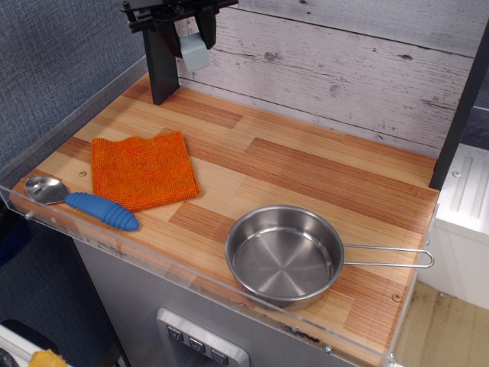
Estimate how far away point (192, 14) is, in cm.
43.0
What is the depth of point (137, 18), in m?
0.426
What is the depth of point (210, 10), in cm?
41.8
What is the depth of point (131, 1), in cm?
41.0
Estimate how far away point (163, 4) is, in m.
0.404
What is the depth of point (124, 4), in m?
0.410
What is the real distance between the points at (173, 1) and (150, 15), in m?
0.033
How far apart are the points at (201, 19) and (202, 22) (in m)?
0.004
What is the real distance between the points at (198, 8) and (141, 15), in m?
0.053
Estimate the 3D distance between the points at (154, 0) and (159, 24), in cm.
2.0
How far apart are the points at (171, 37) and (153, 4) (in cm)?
3.6
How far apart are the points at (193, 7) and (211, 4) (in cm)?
1.7
